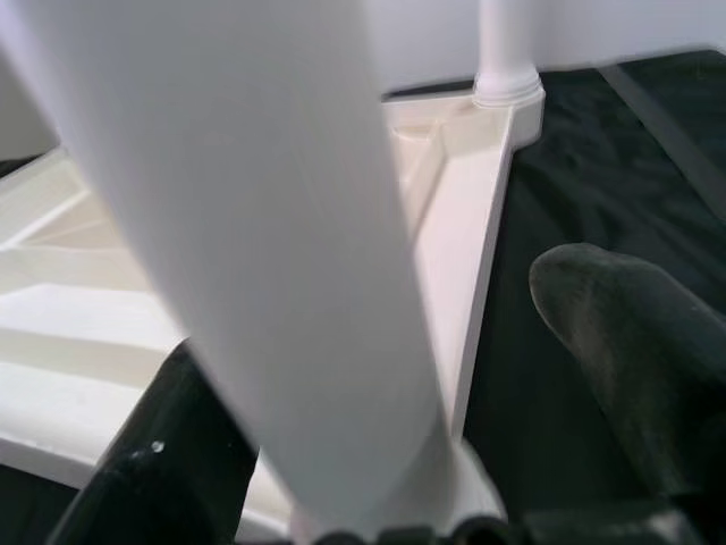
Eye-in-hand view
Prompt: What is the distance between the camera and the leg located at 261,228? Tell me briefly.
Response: The leg located at 261,228 has a depth from the camera of 2.4 inches.

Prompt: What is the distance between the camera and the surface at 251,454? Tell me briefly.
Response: The surface at 251,454 has a depth from the camera of 2.9 inches.

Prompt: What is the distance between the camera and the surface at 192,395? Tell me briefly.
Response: The surface at 192,395 has a depth from the camera of 2.7 inches.

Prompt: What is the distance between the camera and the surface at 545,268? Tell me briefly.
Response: The surface at 545,268 has a depth from the camera of 3.8 inches.

